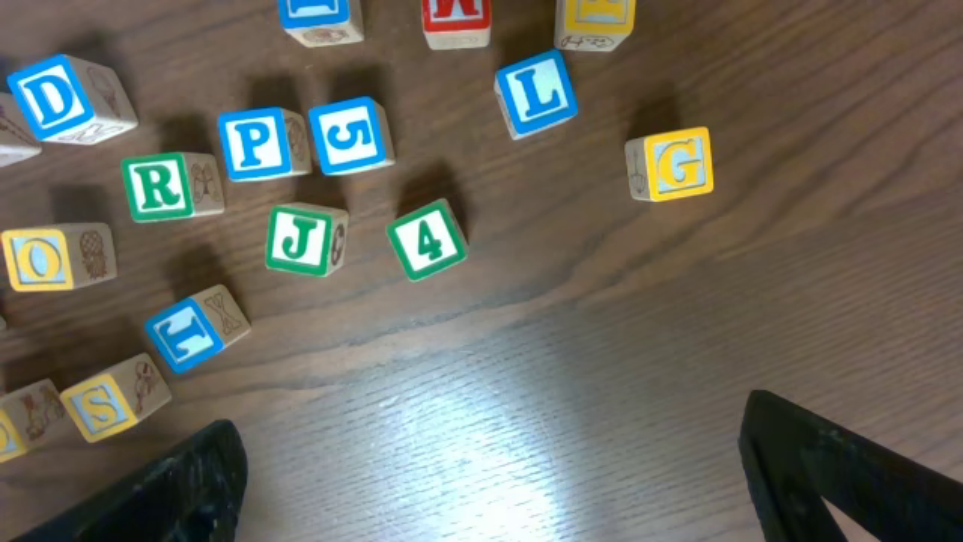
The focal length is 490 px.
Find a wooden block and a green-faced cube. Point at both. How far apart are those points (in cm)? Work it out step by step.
Wooden block: at (62, 258), depth ~ 23.1 cm
Green-faced cube: at (172, 181), depth ~ 22.4 cm
Gap across the image ~ 6.7 cm
Depth gap = 23.1 - 22.4 = 0.7 cm
Distance = sqrt(gap across the image**2 + depth gap**2) = sqrt(6.7**2 + 0.7**2) = 6.7 cm
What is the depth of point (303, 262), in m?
0.231
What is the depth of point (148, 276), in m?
0.263
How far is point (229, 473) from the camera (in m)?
0.091
